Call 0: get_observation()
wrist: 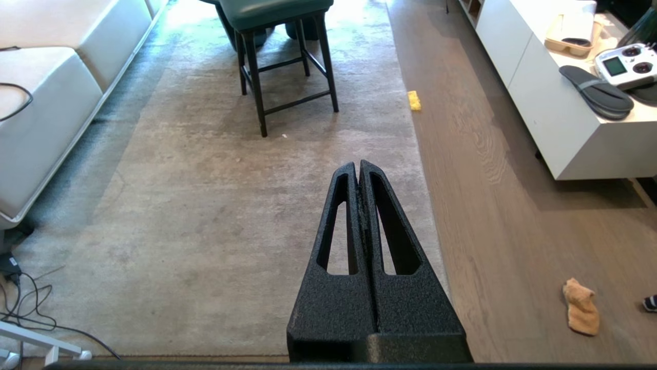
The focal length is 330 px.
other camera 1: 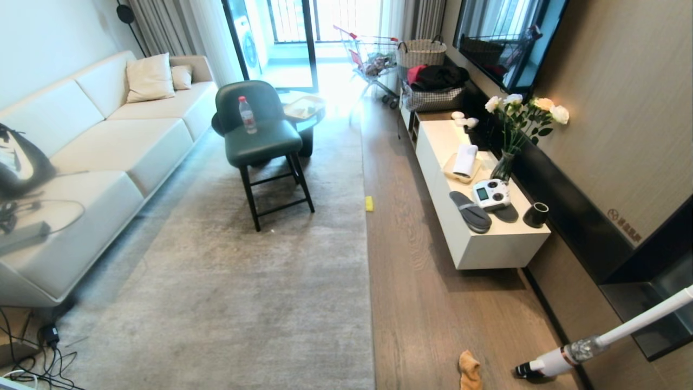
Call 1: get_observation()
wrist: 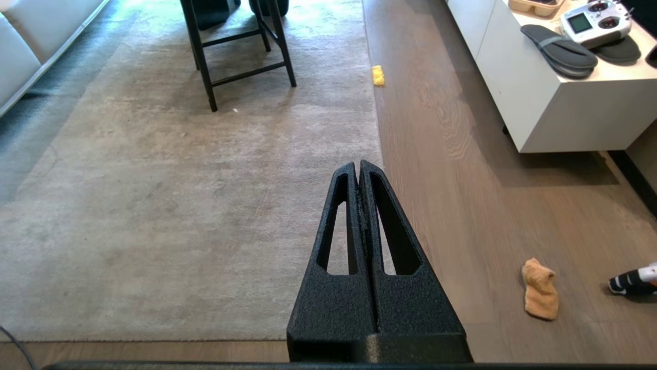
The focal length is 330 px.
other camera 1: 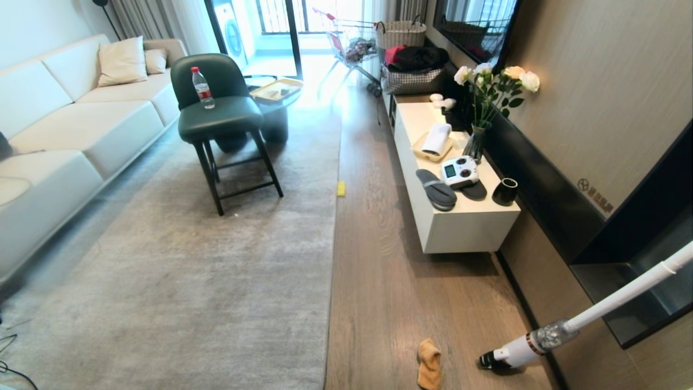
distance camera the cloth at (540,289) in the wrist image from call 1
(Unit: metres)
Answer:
About 0.94 m from the camera.
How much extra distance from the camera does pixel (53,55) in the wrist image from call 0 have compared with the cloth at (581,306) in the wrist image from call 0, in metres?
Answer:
Estimated 0.37 m.
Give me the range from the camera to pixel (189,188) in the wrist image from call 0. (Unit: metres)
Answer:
That's 1.46 m.
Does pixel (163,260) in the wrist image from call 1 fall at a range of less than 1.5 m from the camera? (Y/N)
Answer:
Y
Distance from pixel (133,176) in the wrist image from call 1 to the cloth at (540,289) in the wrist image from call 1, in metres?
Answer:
I'd say 1.47 m.
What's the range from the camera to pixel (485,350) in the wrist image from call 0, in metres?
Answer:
1.04 m.
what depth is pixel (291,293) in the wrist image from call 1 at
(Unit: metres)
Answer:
1.01 m.
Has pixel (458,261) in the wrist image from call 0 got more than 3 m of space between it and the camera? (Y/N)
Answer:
N
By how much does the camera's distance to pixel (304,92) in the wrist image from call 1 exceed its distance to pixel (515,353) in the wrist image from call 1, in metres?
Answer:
Looks like 0.70 m.
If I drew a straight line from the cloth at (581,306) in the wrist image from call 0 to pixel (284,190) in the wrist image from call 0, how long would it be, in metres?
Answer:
Straight line: 1.15 m.
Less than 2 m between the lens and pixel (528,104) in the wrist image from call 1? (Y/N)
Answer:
Y
